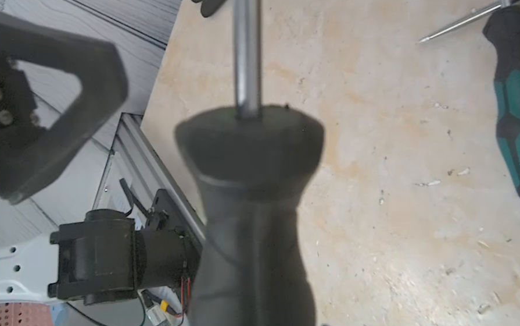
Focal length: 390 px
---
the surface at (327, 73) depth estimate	0.356m
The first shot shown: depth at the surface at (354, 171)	0.328m
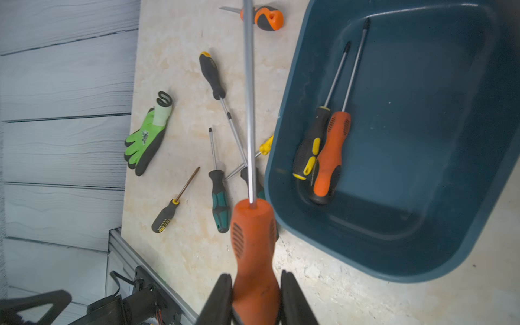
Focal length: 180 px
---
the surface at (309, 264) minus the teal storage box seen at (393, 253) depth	0.077m
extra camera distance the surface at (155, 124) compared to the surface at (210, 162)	0.065m
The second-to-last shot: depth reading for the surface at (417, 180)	0.289m
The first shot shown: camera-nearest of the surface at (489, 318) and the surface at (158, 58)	the surface at (489, 318)
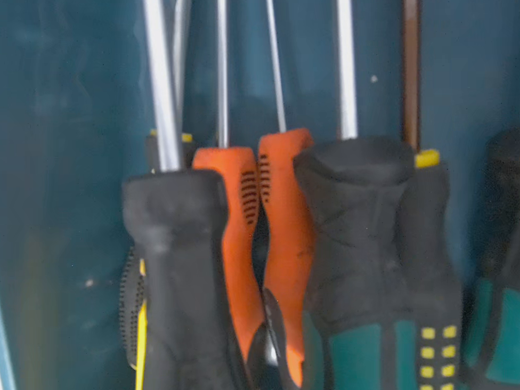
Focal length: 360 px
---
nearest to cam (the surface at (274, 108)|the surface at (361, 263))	the surface at (361, 263)
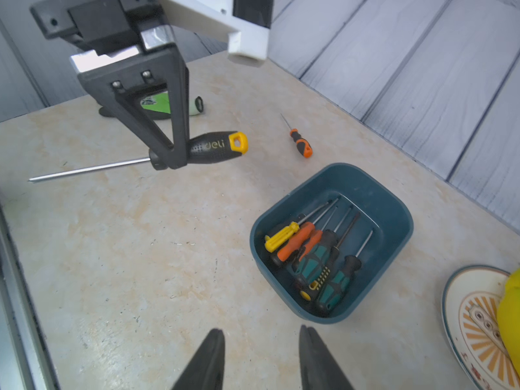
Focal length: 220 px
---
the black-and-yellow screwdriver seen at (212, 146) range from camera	0.190m
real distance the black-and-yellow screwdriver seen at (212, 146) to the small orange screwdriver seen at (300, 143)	0.309m
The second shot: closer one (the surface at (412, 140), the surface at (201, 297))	the surface at (412, 140)
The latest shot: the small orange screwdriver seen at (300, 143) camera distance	0.465m
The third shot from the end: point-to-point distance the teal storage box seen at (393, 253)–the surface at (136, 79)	0.640m
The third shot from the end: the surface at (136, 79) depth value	0.497m
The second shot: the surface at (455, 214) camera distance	0.144m
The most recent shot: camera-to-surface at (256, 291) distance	0.317m
